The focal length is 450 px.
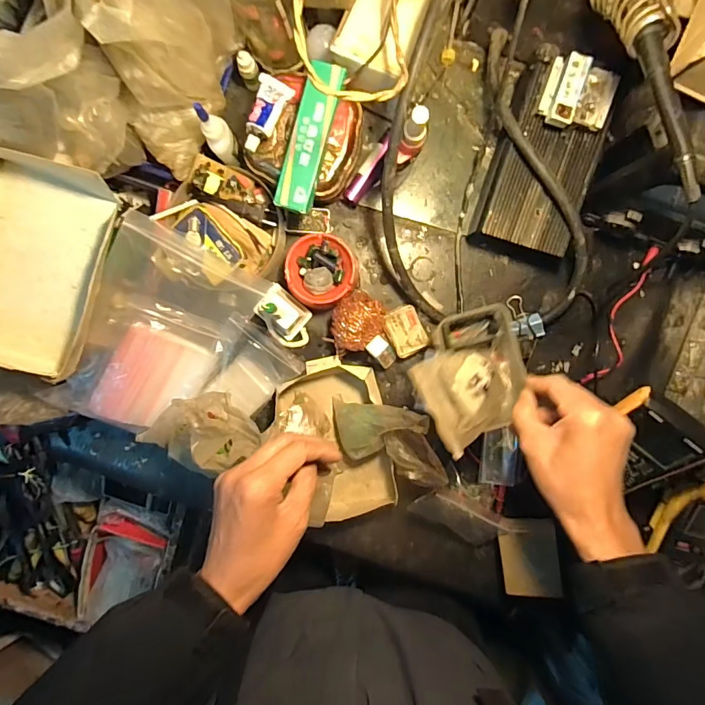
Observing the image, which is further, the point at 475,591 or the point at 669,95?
the point at 475,591

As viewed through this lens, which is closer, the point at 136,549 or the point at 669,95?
the point at 669,95

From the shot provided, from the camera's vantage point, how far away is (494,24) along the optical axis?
46.5 centimetres

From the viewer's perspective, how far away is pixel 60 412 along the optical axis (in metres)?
0.516

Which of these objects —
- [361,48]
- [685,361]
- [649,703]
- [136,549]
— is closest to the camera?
[649,703]

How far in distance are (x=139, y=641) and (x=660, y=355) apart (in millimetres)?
624

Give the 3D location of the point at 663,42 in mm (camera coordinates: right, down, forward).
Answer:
(230, -229, 331)

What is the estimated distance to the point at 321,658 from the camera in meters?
0.412

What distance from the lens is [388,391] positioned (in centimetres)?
56.0

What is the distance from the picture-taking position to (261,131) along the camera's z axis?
46.0cm

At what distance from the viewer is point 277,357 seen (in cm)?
53.3

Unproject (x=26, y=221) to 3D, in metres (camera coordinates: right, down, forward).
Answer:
(-0.317, -0.127, 0.435)

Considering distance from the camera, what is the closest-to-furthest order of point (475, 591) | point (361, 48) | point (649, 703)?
point (649, 703) < point (361, 48) < point (475, 591)

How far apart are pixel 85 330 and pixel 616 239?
61.2cm

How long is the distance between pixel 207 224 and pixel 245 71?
166 millimetres

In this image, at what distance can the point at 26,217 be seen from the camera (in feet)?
1.423

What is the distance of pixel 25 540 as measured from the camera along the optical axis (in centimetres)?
72.7

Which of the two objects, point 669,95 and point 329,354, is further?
point 329,354

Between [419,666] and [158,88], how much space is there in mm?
591

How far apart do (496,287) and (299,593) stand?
443 mm

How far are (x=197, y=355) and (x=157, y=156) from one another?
219 mm

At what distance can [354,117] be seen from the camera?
0.474m

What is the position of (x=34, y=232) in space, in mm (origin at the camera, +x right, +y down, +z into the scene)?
(-311, -117, 438)
